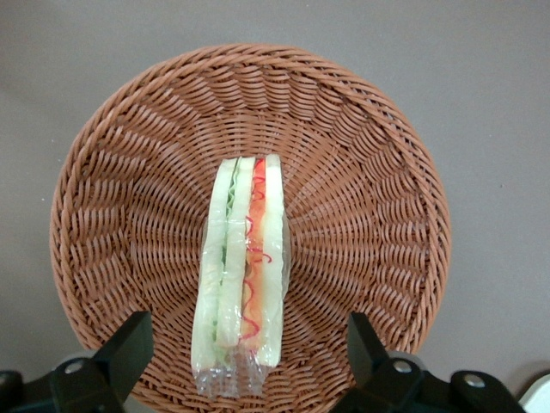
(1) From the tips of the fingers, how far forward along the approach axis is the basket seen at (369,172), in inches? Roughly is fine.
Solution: 5 inches
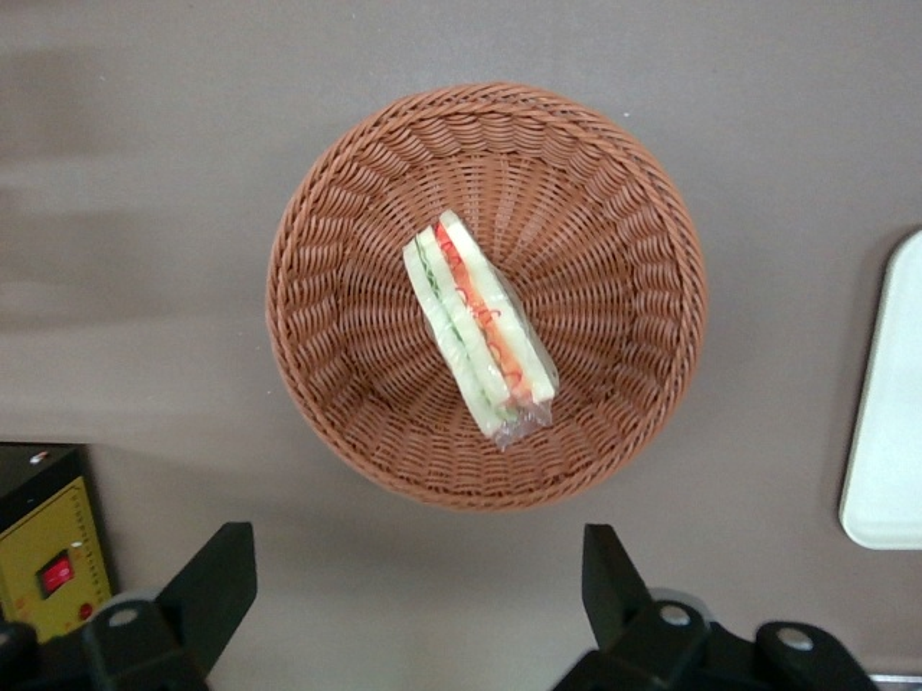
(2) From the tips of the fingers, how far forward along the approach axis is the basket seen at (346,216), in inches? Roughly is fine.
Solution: 10 inches
